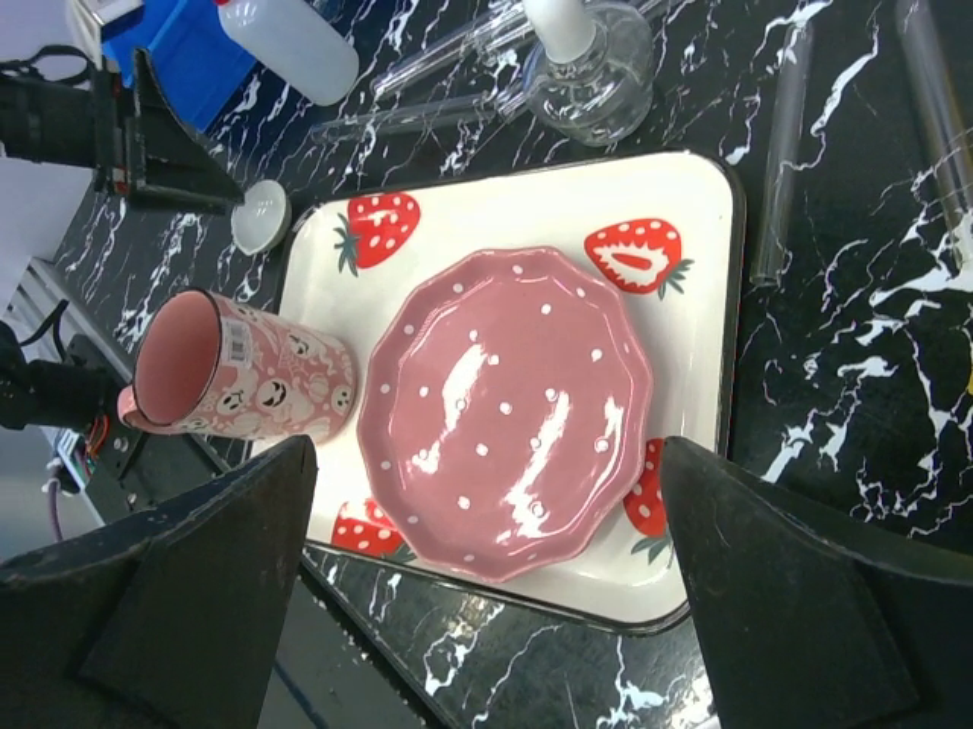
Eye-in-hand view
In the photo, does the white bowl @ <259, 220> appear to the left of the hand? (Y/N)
Y
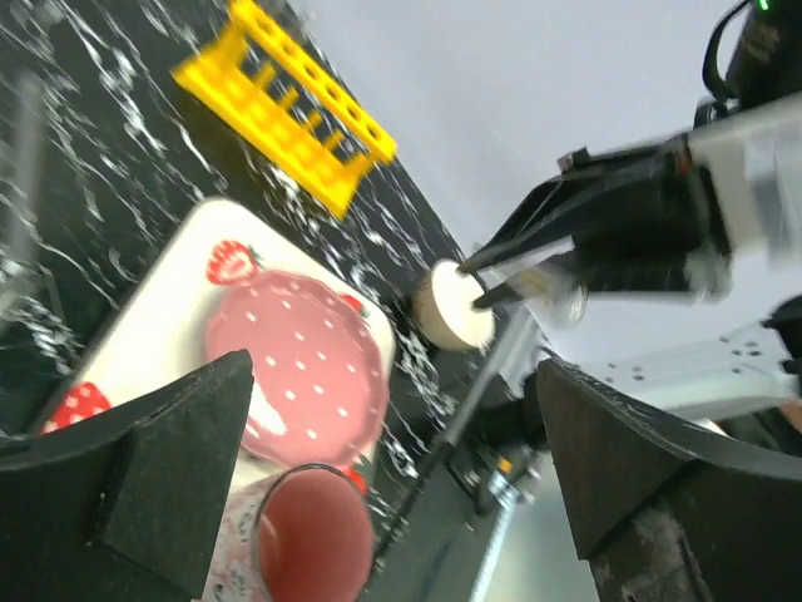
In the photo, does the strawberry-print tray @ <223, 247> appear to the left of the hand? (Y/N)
Y
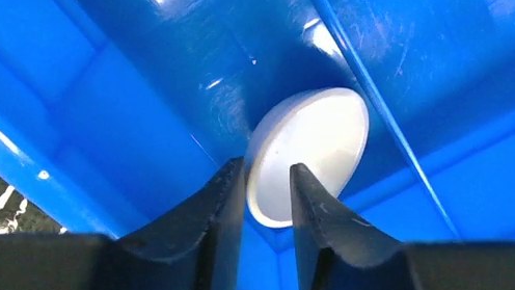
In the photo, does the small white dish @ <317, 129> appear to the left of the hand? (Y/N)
N
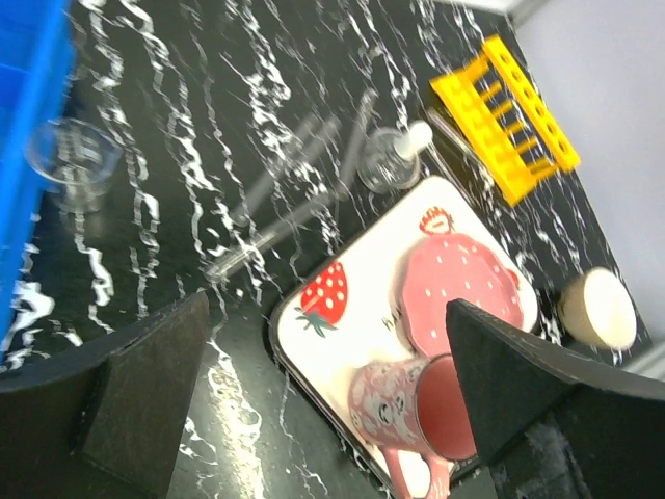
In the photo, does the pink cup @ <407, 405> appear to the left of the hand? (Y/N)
N
